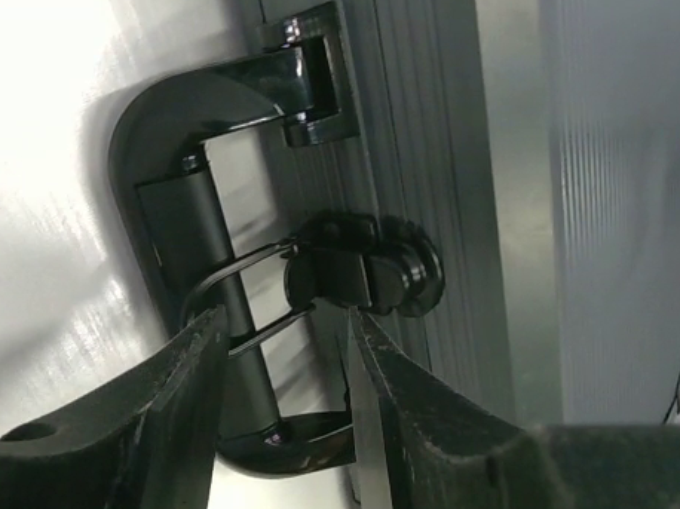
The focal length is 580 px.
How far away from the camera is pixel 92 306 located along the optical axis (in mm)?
160

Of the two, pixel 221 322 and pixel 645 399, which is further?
pixel 645 399

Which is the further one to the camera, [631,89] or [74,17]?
[631,89]

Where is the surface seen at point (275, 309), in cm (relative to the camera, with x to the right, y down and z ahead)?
(-2.4, 2.0, 21.4)

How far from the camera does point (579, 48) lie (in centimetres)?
15.7

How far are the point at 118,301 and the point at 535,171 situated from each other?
0.120 metres

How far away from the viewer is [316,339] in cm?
22.7

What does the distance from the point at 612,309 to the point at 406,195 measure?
0.097 m

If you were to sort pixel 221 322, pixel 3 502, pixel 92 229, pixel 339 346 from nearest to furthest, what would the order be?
pixel 3 502 < pixel 221 322 < pixel 92 229 < pixel 339 346

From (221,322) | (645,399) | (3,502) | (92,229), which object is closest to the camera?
(3,502)

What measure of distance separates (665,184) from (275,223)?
0.164 meters

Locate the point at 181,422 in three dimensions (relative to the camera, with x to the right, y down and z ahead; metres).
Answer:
(-0.026, 0.027, 0.093)

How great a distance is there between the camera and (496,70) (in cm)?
13.7

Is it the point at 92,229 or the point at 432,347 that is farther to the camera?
the point at 432,347

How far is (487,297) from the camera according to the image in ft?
0.535

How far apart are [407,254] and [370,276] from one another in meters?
0.013

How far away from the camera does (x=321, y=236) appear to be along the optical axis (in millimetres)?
182

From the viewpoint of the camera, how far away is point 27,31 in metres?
0.138

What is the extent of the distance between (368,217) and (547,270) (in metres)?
0.052

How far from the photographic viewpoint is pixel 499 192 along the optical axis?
0.149 metres

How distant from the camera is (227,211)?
193mm

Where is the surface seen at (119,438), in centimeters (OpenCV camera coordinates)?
(-2.7, 2.3, 7.0)

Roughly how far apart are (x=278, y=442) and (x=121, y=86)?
4.75 inches
